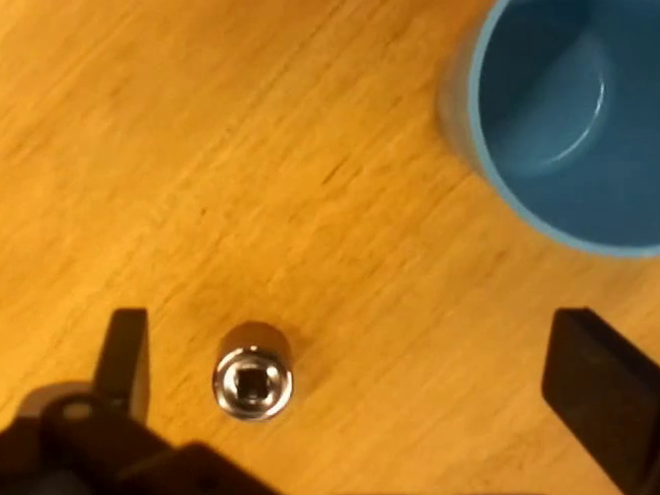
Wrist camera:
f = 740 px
How broad is the metal socket (cm)? Just the number.
2.6

Depth reading at the metal socket (cm)? Just the number.
24.5

